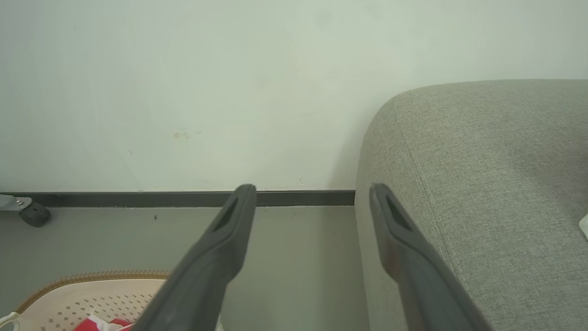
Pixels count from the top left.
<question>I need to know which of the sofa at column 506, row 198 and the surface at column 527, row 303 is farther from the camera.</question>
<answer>sofa at column 506, row 198</answer>
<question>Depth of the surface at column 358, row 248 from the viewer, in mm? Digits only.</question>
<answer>577</answer>
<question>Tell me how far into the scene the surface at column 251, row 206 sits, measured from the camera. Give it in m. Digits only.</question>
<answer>0.102</answer>
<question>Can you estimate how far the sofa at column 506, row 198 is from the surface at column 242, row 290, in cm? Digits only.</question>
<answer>47.3</answer>
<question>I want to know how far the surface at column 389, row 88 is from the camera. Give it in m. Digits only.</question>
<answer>0.489</answer>
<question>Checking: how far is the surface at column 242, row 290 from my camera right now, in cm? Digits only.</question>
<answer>53.9</answer>
